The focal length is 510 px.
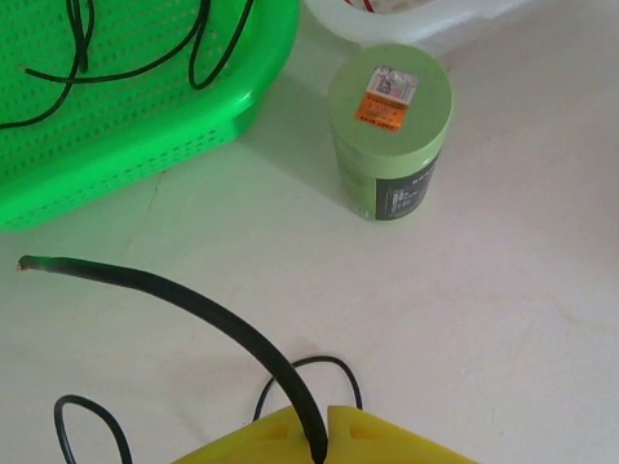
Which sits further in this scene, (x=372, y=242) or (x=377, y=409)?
(x=372, y=242)

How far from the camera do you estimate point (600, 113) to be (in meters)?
0.29

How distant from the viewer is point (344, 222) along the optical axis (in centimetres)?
29.8

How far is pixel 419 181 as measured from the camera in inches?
9.05

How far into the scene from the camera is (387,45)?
0.20 meters

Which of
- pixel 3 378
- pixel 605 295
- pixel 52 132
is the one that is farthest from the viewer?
pixel 52 132

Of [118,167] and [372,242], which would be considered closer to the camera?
[118,167]

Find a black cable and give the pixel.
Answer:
(216,312)

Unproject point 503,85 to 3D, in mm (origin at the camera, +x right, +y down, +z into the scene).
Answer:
(117, -88, 306)

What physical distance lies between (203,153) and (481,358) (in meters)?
0.20

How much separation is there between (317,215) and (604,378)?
0.584ft

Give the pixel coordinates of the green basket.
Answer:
(93, 182)

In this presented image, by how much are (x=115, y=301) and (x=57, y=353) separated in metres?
0.05

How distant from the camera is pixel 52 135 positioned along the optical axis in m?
0.33

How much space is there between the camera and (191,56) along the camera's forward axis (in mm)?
324

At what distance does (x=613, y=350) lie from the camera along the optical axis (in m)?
0.26

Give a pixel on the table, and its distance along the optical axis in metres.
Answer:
(571, 273), 0.276 metres

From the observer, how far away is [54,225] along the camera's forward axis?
32.0 centimetres

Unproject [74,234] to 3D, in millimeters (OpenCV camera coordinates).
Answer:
(-147, 2, 317)

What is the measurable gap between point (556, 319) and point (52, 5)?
381 mm
